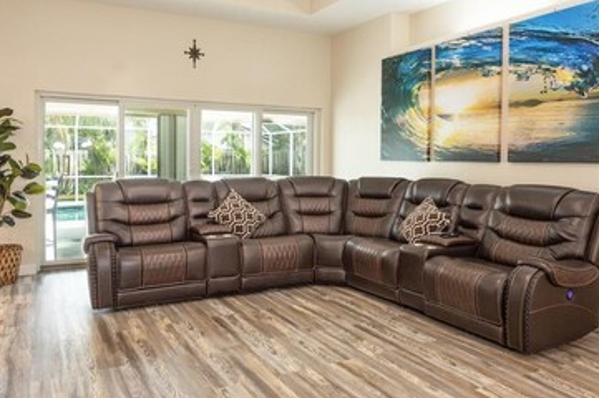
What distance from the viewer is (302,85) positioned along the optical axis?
22.2 ft

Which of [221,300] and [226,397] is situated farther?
[221,300]

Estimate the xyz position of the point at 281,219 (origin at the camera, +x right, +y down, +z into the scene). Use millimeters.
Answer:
(-190, 207, 5284)

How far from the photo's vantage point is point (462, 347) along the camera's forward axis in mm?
3350

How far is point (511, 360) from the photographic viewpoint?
10.3 feet

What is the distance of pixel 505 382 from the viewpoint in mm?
2850

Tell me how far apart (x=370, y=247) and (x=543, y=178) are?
62.0 inches

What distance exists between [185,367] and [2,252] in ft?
9.28

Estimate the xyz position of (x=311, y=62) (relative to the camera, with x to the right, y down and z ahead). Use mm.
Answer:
(163, -1904, 6808)

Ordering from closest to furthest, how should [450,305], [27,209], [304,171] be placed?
[450,305]
[27,209]
[304,171]

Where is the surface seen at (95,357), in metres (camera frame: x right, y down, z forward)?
(-1.26, 0.97, 3.17)

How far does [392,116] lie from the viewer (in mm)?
5796

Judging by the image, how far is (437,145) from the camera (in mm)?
5229

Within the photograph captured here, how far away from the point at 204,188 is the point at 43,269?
2.04 metres

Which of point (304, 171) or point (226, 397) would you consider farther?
point (304, 171)

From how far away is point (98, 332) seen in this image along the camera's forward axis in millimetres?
3609

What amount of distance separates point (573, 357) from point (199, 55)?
4898mm

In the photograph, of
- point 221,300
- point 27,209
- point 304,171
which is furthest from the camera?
point 304,171

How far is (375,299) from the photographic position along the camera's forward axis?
446 centimetres

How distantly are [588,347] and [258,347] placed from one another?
2.20 m

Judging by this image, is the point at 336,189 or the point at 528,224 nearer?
the point at 528,224

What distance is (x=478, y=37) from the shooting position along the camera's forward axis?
4654 millimetres

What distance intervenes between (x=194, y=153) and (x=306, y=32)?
7.36 feet
